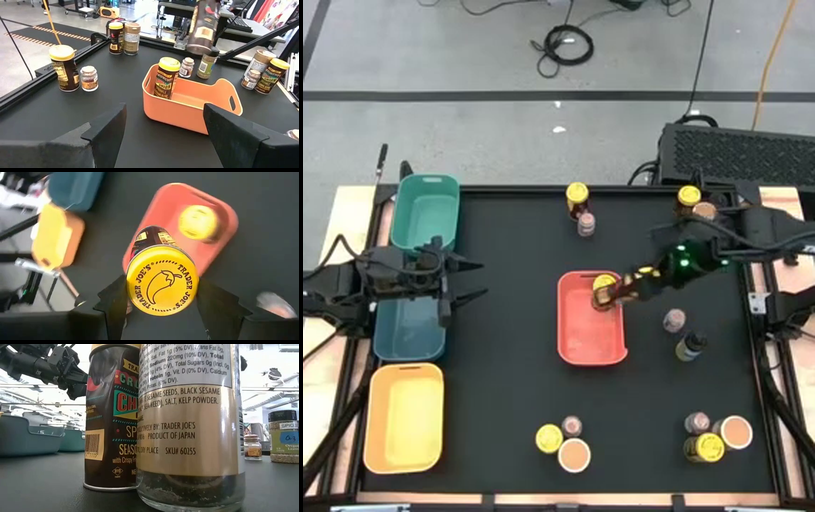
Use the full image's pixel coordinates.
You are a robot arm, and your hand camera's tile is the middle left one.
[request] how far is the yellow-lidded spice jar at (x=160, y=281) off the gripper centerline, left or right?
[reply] Measured left/right from the fingertips, the yellow-lidded spice jar at (x=160, y=281) sits 4 millimeters left.
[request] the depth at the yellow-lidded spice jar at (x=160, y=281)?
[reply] From where the picture was taken, the yellow-lidded spice jar at (x=160, y=281) is about 97 millimeters away.
